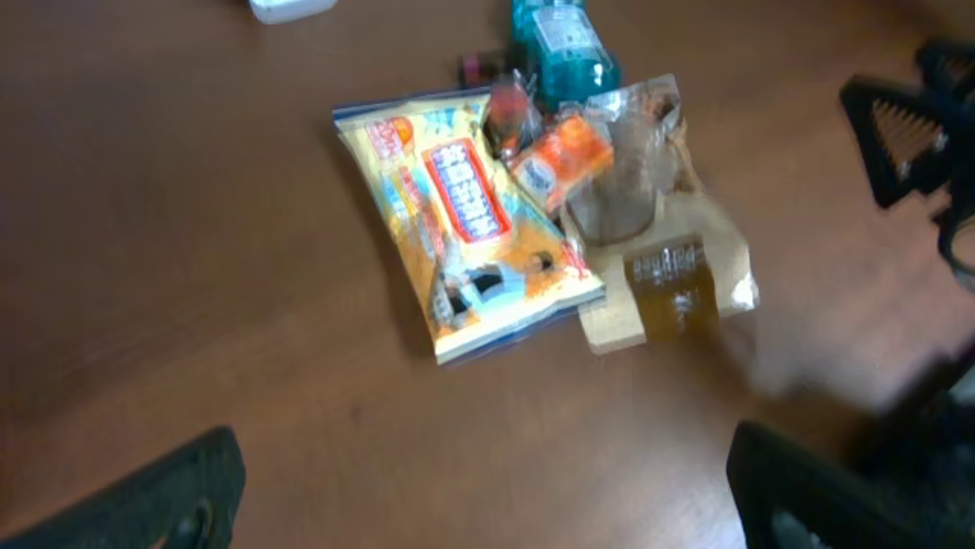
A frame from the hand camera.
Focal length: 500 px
Prompt: Verify: TCP axis passes within 40 mm of the small orange packet at x=570, y=154. Return JSON.
Response: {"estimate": false}

